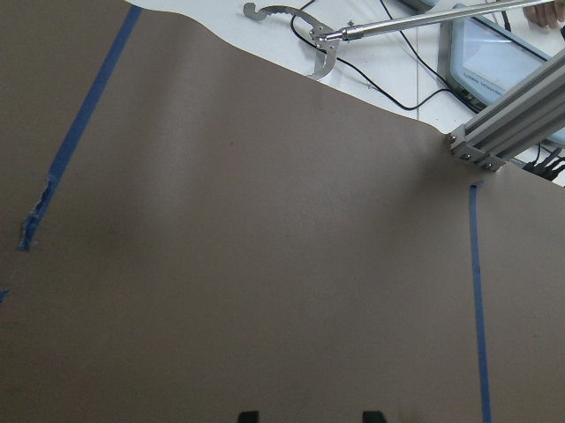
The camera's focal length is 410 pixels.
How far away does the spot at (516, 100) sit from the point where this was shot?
~40.1 centimetres
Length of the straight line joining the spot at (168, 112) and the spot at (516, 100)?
~33.2 centimetres
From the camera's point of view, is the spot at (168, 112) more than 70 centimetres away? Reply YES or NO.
NO
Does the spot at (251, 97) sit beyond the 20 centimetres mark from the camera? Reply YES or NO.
YES
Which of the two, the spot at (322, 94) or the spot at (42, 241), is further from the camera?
the spot at (322, 94)
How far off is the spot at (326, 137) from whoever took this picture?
~41.9 centimetres
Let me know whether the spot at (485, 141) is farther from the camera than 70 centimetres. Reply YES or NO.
NO
